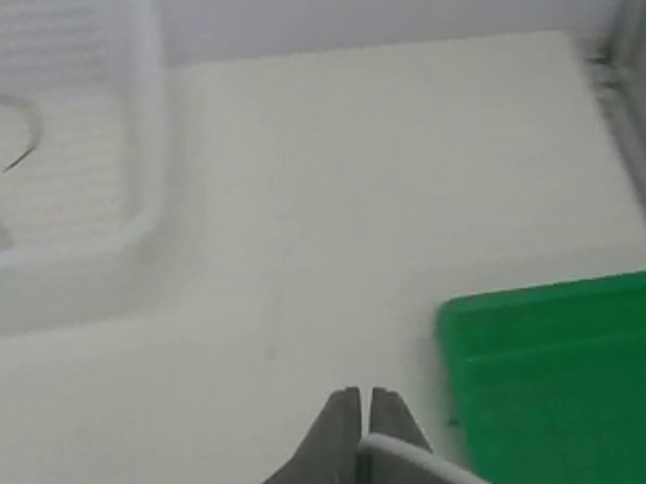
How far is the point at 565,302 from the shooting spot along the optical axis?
0.53 meters

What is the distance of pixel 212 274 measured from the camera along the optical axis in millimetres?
610

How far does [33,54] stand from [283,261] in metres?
0.26

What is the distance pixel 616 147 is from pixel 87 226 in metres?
0.43

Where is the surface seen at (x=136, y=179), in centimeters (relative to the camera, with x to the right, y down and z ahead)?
(-13.9, -4.6, 64.5)

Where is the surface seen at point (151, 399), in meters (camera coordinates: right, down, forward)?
(-0.112, 0.104, 0.551)

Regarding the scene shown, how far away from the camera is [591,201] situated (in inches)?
25.48

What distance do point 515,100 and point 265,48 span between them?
21.7 cm

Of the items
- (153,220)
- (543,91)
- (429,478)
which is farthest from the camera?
(543,91)

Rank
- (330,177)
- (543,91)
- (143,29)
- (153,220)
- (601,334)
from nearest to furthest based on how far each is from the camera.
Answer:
(153,220)
(601,334)
(143,29)
(330,177)
(543,91)

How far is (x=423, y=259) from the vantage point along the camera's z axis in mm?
616

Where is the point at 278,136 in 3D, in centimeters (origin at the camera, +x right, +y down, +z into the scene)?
(-3.5, -8.4, 69.0)

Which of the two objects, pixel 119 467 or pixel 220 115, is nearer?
pixel 119 467

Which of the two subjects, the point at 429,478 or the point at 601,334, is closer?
the point at 429,478

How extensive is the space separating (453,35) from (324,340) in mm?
325

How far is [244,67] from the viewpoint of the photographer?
2.421 ft

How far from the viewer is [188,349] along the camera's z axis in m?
0.57

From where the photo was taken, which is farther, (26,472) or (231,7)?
(231,7)

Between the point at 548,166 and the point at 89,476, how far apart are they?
16.25 inches

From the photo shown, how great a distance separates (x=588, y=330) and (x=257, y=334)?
226mm

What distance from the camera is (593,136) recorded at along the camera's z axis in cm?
68.7

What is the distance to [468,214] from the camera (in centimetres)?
64.1

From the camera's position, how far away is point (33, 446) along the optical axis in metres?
0.53
